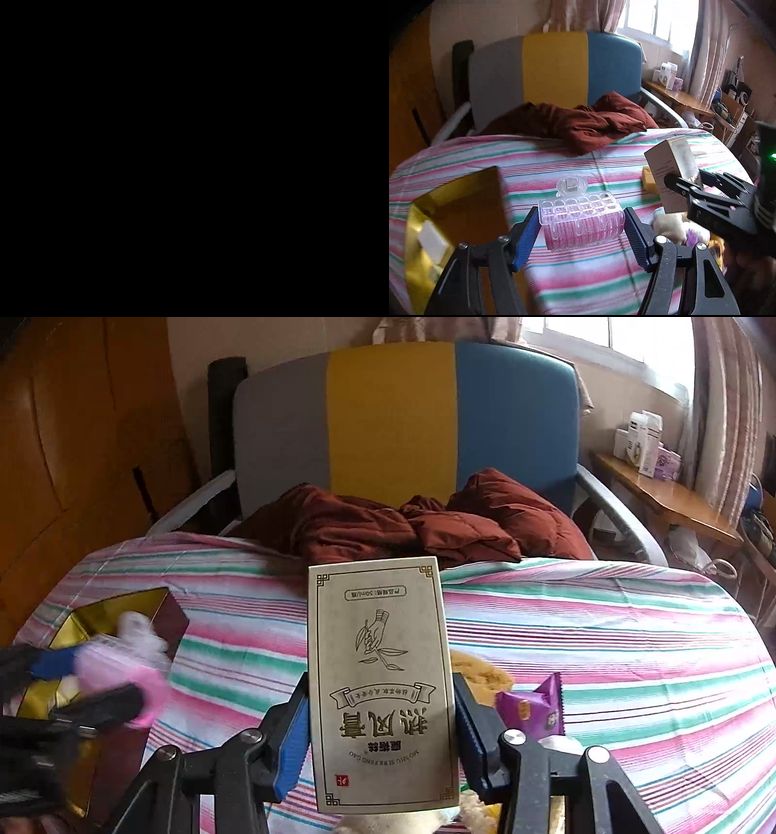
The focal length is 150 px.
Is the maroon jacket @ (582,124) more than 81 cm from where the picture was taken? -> no
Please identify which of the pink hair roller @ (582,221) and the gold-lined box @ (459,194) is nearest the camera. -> the pink hair roller
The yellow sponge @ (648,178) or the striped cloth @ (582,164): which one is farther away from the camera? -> the striped cloth
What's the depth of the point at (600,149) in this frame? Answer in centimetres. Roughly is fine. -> 37 cm
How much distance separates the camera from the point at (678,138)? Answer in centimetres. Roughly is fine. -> 17 cm
